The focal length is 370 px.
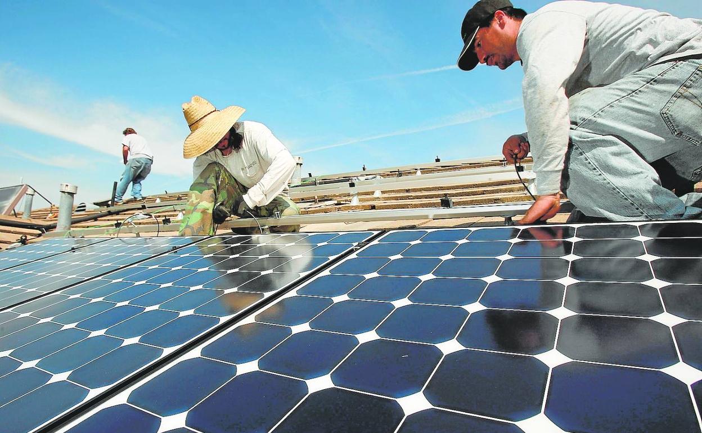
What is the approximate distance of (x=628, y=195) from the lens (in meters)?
1.97

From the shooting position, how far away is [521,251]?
1.44 m

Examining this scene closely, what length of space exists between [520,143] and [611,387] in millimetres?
2625

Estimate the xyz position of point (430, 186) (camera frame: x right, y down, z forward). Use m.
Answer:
(1.17, -0.44, 5.47)

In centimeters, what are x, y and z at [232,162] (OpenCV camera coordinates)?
(-142, -65, 443)

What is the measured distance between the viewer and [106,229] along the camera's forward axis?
5.32 metres

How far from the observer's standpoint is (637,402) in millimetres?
616

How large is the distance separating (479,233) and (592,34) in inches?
56.9

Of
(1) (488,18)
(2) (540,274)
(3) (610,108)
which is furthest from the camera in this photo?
(1) (488,18)

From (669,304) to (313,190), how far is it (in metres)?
5.34

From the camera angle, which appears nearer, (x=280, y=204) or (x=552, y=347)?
(x=552, y=347)

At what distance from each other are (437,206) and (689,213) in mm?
2390

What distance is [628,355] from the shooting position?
73cm

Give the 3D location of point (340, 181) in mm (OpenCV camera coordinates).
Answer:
(-223, -703, 7496)

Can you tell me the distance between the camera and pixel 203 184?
14.9ft

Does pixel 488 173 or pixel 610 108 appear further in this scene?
pixel 488 173

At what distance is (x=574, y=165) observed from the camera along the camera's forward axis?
85.7 inches

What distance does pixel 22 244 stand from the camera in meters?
5.81

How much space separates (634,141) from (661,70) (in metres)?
0.38

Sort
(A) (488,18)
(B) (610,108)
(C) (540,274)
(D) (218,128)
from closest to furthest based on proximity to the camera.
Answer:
(C) (540,274), (B) (610,108), (A) (488,18), (D) (218,128)

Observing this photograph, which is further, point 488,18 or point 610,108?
point 488,18

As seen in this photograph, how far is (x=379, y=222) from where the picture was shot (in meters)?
4.50

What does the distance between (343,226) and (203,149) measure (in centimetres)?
185
